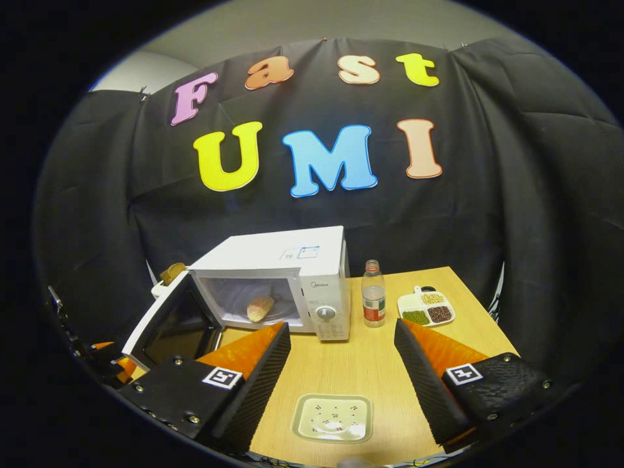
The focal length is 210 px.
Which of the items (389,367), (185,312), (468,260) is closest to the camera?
(389,367)

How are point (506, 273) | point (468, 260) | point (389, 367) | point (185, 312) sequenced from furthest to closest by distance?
point (468, 260) → point (506, 273) → point (185, 312) → point (389, 367)

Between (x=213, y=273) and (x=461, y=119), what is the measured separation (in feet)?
3.732

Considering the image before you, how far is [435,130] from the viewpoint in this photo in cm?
65.3

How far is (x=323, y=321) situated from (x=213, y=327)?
1.133 ft

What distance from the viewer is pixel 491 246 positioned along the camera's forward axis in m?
0.700

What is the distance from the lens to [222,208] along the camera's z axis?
0.860 meters

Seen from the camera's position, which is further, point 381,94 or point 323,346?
point 381,94

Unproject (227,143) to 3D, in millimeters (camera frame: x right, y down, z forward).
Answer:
(-382, -440, 780)

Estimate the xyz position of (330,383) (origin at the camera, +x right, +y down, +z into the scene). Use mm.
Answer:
(26, 368, 341)

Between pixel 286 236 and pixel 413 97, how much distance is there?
0.834 metres

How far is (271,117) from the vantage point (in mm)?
732

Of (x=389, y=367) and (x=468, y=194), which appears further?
(x=468, y=194)

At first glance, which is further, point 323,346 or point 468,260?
point 468,260

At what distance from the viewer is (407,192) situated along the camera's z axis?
74.4 cm

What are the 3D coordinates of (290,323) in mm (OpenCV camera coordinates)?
(-62, 267, 507)

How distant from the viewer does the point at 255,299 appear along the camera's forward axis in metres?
0.585

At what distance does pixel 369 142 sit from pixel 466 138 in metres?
0.449

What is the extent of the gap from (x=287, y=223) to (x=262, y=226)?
10.8 centimetres

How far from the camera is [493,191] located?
649mm

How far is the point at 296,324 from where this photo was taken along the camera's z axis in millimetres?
498

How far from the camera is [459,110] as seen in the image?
59.7 cm

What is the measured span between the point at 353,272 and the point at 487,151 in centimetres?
88.8
